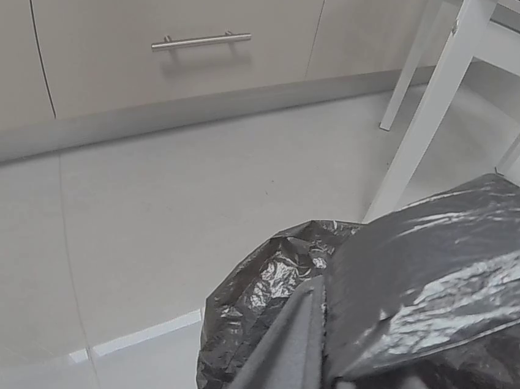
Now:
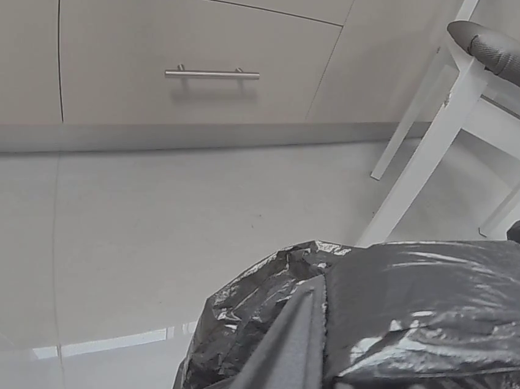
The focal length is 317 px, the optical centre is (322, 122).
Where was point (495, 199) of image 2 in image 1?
[508, 137]
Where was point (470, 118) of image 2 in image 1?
[481, 45]
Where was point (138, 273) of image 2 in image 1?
[157, 258]
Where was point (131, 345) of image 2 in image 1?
[161, 333]
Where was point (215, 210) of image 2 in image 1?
[227, 182]
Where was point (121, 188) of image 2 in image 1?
[127, 175]
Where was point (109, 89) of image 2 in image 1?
[97, 75]
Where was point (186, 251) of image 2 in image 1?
[203, 228]
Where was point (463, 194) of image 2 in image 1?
[475, 136]
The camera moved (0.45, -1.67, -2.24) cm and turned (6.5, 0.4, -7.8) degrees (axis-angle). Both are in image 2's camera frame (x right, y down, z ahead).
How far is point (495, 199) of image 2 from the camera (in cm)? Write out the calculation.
Same point in image 1: (508, 137)
Lens distortion: too large to triangulate
Depth ~ 94.0 cm
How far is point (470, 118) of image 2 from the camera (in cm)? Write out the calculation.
Same point in image 1: (481, 45)
Lens distortion: too large to triangulate
Depth ~ 31.2 cm
